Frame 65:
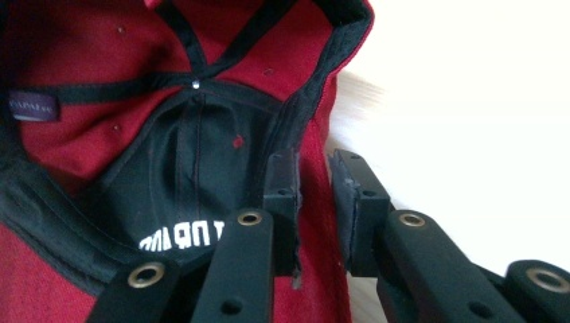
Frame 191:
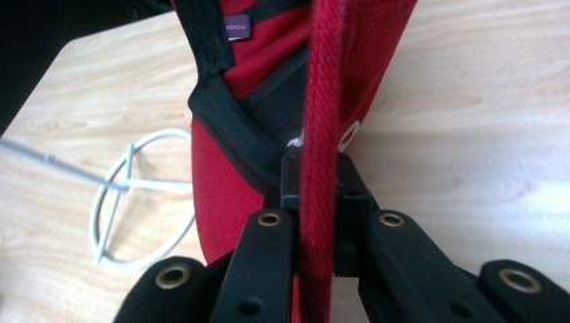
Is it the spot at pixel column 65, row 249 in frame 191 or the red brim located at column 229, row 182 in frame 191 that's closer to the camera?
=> The red brim located at column 229, row 182 in frame 191
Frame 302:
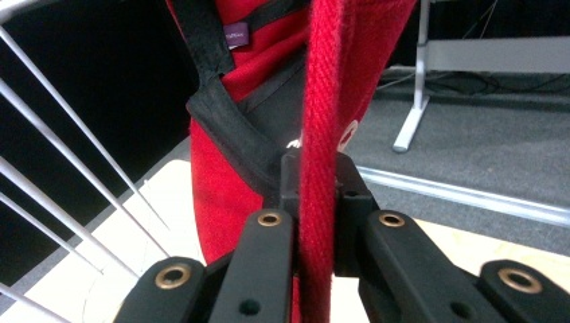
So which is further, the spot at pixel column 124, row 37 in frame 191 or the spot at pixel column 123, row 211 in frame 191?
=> The spot at pixel column 124, row 37 in frame 191
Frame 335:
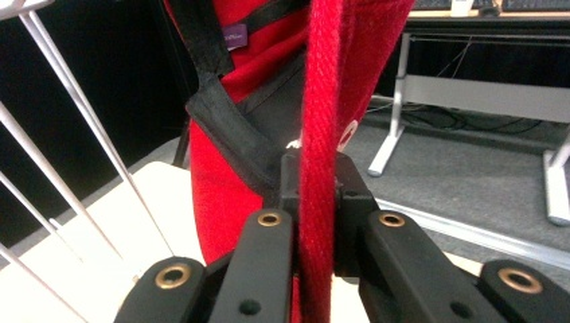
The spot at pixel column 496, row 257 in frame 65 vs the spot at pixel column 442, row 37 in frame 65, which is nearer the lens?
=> The spot at pixel column 496, row 257 in frame 65
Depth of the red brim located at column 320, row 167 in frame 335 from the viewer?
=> 0.072 metres
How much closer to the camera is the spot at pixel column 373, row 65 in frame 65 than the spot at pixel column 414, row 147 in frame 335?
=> 1.439 metres
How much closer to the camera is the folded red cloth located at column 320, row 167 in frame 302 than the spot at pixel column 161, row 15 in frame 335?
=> 1.313 metres
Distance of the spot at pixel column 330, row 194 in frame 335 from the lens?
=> 0.073 metres
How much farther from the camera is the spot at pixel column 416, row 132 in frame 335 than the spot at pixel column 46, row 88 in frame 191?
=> 1.271 metres
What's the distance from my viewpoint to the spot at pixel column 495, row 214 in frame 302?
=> 1.079 metres
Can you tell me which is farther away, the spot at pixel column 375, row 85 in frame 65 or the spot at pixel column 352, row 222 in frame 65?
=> The spot at pixel column 375, row 85 in frame 65
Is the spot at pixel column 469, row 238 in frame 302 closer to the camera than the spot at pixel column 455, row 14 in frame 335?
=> Yep
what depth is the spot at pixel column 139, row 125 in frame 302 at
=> 1.447 metres
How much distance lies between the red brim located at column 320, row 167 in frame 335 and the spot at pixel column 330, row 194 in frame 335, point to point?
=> 0.007 metres
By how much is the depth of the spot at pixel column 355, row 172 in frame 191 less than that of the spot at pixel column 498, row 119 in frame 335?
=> 1.700 metres
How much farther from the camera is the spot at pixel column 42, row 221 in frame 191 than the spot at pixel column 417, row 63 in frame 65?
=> 0.128 metres
